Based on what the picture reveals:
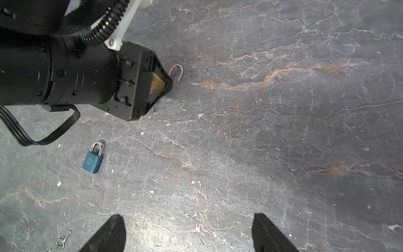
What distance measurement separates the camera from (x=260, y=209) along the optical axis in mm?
205

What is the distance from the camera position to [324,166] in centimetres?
19.8

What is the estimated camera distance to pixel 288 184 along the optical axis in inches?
7.98

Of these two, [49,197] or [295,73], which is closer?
[295,73]

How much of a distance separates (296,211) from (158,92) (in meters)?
0.197

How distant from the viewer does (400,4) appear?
20.7 cm

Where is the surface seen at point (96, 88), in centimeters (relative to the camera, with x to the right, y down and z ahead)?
(-9.2, -3.1, 15.7)

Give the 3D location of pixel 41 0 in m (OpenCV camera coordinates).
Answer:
(-0.080, -0.059, 0.087)

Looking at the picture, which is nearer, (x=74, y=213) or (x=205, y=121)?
(x=205, y=121)

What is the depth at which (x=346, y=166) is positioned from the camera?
0.193 m

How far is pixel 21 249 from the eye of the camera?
11.26 inches

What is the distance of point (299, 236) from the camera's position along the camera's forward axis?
0.192 meters

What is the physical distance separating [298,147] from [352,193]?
0.058 metres

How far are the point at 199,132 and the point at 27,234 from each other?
12.75 inches

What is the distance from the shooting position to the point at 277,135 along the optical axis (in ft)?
0.706

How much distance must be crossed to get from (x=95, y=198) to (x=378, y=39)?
1.277 feet

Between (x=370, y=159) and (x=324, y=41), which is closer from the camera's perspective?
(x=370, y=159)
